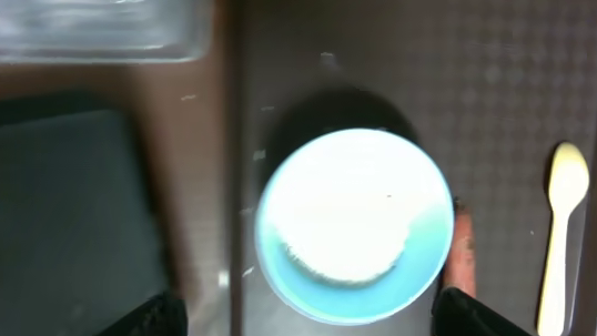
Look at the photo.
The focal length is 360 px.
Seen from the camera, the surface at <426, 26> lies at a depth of 10 inches.
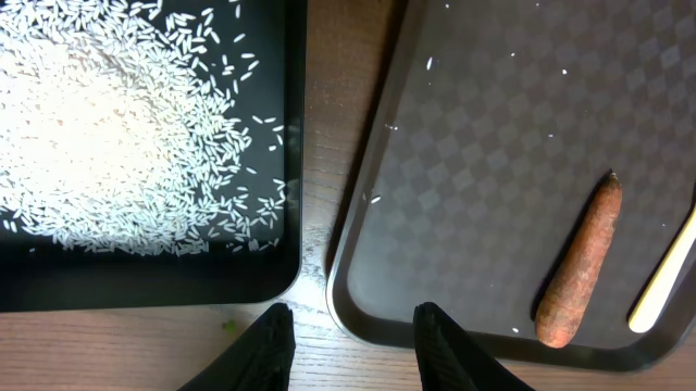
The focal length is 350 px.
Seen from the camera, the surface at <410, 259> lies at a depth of 9 inches.
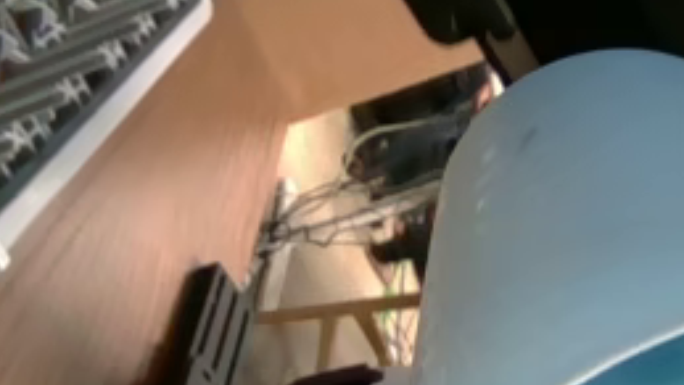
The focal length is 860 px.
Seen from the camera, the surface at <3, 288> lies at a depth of 19 inches.
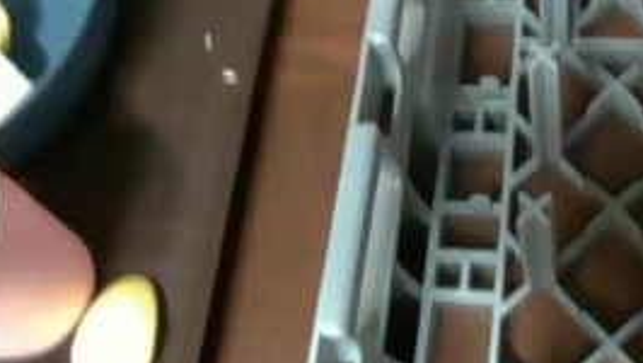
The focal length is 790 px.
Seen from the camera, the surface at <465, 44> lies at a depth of 14 inches.
